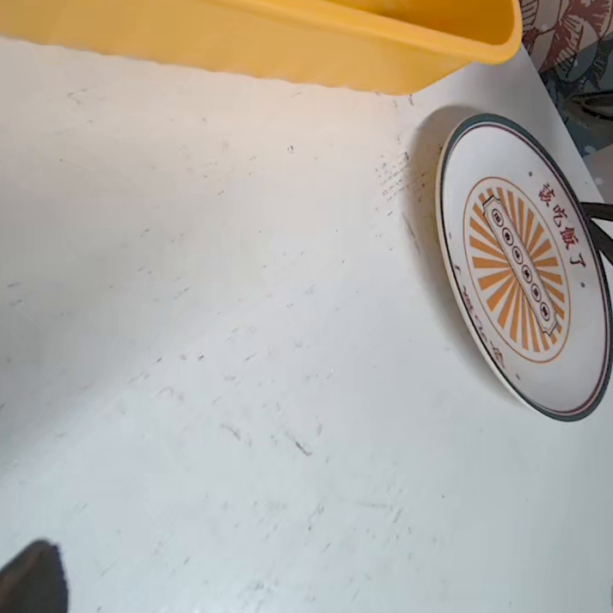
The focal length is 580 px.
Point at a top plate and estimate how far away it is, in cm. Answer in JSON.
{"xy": [523, 262], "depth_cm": 36.6}
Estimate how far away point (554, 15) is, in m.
0.529
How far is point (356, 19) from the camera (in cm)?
20.6
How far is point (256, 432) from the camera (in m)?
0.212
